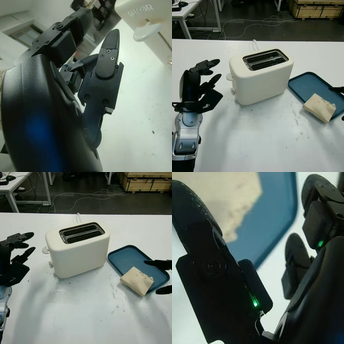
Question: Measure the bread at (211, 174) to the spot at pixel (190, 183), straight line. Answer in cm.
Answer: 2.7 centimetres.

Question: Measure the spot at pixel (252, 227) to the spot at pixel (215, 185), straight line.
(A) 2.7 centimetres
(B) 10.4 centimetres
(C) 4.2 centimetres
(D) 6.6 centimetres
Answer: B

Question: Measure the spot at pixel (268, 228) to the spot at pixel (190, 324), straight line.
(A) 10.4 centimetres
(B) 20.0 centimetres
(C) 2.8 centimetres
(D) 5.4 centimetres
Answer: B

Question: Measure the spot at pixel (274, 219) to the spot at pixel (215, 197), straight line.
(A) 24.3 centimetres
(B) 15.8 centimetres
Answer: B

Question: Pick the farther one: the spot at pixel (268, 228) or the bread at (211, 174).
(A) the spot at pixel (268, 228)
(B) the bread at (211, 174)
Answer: A

